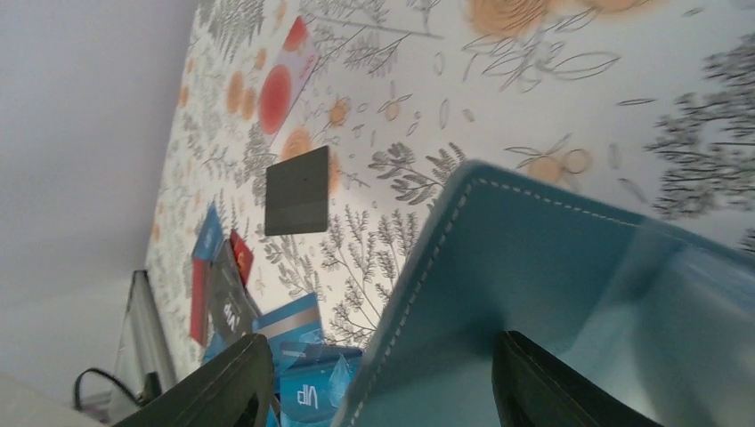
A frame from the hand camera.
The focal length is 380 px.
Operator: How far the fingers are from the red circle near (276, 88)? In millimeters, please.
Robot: 255 millimeters.
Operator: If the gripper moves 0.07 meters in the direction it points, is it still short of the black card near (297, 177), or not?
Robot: Yes.
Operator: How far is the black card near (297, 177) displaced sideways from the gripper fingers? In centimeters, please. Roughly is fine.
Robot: Left by 6 centimeters.
